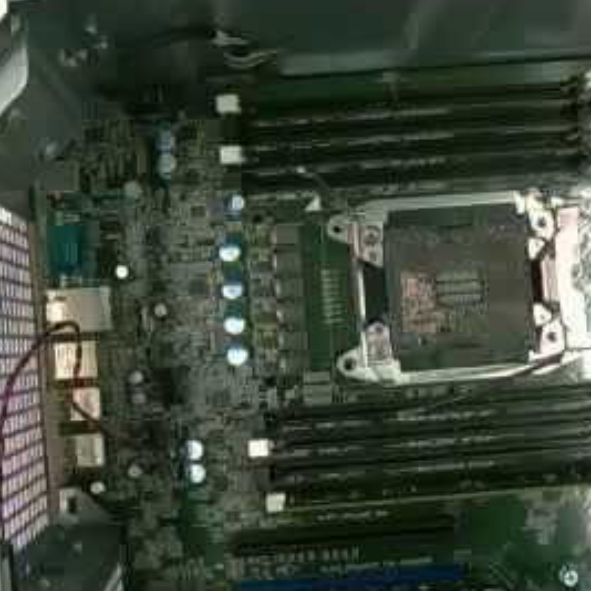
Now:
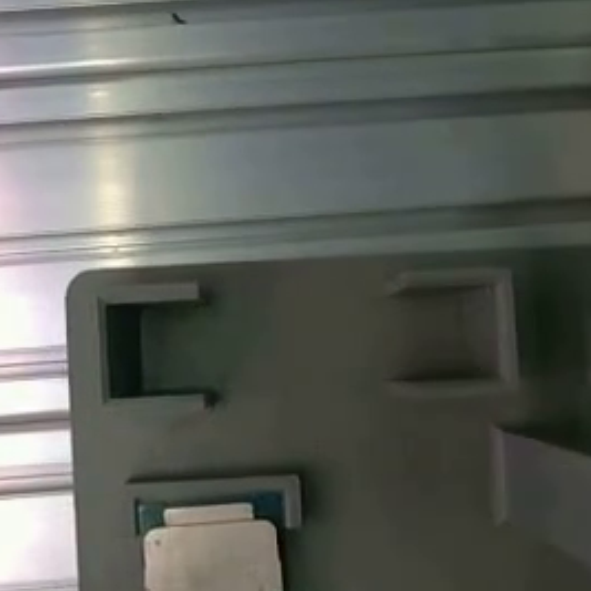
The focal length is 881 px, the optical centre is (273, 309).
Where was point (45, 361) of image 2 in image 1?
out of view
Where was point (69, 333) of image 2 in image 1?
out of view
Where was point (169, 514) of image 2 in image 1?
out of view
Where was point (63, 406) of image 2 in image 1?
out of view
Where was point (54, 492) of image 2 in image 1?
out of view
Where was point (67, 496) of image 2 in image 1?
out of view
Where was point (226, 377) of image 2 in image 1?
out of view
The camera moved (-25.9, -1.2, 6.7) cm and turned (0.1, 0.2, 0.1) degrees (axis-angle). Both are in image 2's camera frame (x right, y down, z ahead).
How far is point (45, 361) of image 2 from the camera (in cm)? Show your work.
Match in image 1: out of view, so can't triangulate
Depth ≈ 30.2 cm
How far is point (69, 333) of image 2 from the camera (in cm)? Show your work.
Match in image 1: out of view, so can't triangulate
Depth ≈ 29.6 cm
